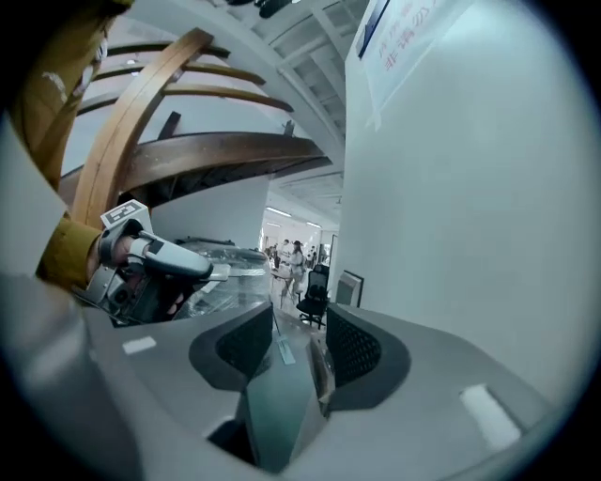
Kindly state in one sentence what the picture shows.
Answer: The picture shows a bright indoor space with curved wooden beams, a pale wall and people in the distance, seen from a camera mounted on a grey gripper.
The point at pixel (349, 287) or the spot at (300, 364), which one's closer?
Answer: The point at pixel (349, 287)
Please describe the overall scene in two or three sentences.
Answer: A fisheye view looks out over a grey gripper with two dark textured pads, with a plain pale wall on the right. On the left are curved wooden beams and a person's arm in a mustard-yellow sleeve beside a grey device. In the background, several people and a black office chair are visible in a bright interior.
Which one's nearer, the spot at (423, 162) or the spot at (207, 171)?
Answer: The spot at (423, 162)
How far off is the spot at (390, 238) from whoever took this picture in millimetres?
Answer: 152 mm
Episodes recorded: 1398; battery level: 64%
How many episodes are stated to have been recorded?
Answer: 1398 episodes
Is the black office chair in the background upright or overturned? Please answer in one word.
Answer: Upright
